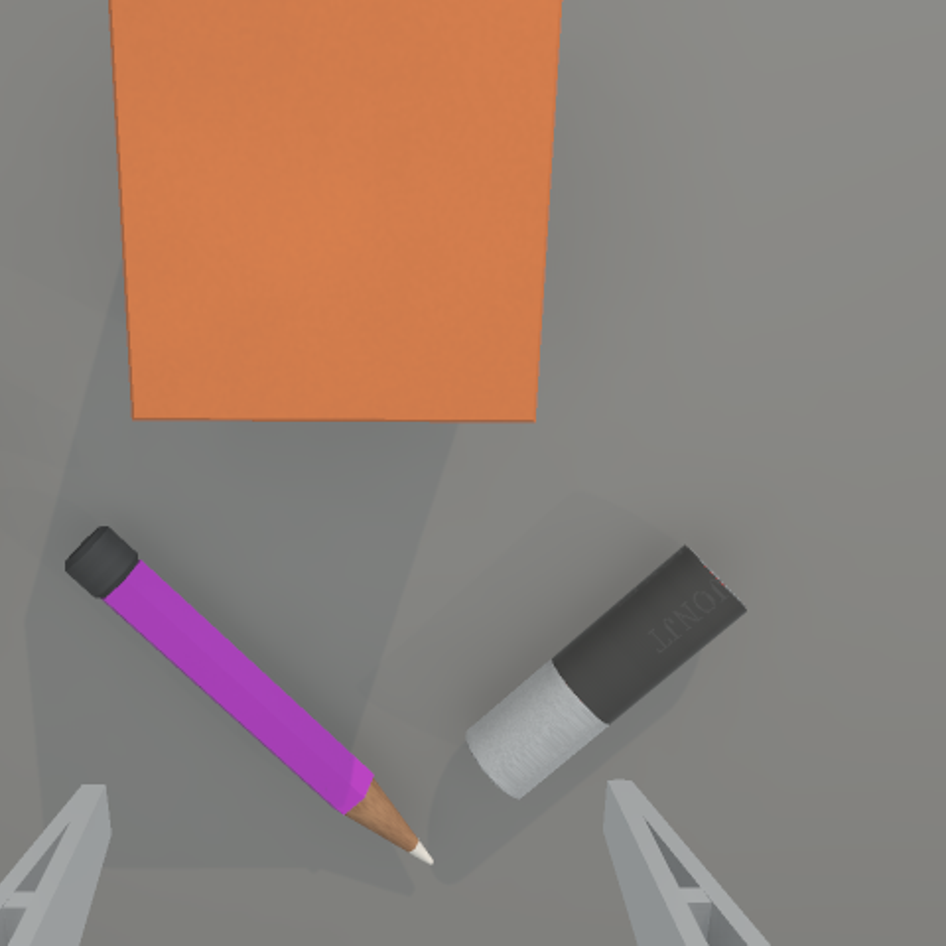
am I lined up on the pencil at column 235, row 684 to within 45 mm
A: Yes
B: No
A
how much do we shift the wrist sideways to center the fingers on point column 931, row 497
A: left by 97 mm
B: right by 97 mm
B
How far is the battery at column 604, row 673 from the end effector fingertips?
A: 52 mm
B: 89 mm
A
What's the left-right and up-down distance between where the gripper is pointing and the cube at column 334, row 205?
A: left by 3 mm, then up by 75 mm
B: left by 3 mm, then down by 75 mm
A
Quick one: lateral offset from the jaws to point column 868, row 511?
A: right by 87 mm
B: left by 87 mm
A
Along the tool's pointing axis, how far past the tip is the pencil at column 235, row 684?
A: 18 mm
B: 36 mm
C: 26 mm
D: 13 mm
B
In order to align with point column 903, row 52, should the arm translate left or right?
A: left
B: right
B
